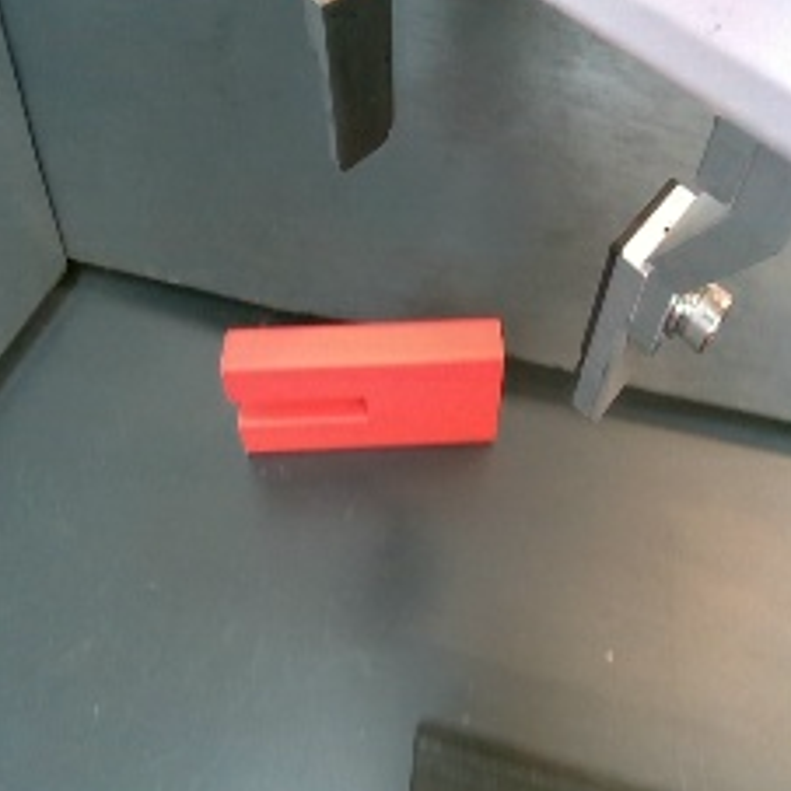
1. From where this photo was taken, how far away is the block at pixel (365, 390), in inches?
7.9 in
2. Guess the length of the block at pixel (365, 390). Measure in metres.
0.099 m
